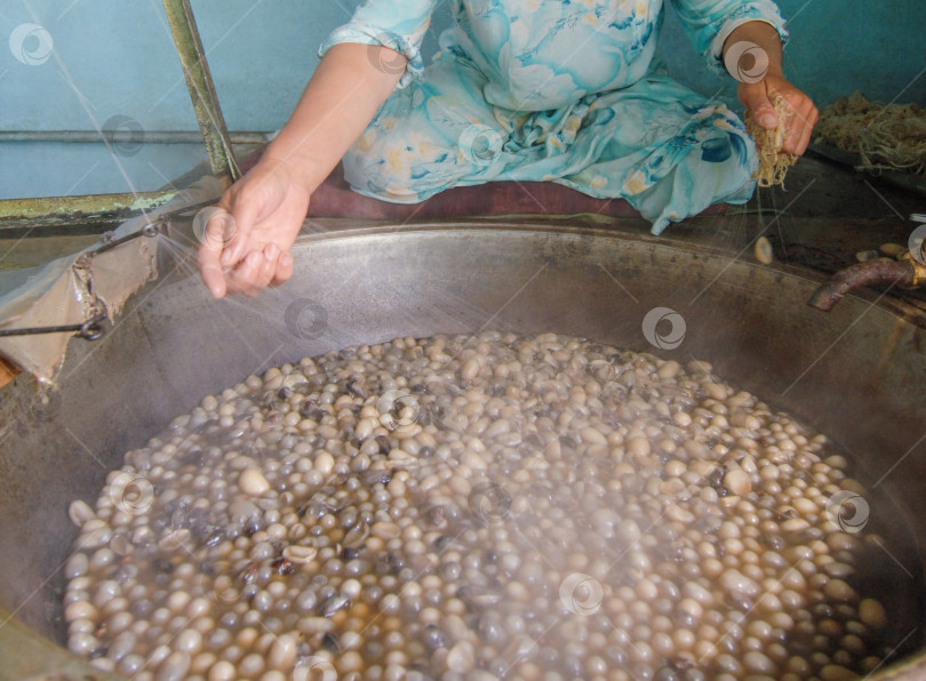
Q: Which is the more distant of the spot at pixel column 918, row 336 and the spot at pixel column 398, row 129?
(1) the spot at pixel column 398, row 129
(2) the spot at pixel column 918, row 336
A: 1
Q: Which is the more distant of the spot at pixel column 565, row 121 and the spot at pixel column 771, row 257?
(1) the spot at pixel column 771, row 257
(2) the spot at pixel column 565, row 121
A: 2
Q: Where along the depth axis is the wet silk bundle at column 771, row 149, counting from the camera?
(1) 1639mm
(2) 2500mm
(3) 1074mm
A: 3
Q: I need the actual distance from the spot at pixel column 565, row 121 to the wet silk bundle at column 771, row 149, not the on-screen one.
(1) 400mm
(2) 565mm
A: 1
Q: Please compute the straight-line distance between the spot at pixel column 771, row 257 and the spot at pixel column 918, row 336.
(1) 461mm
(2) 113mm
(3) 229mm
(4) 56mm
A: 3
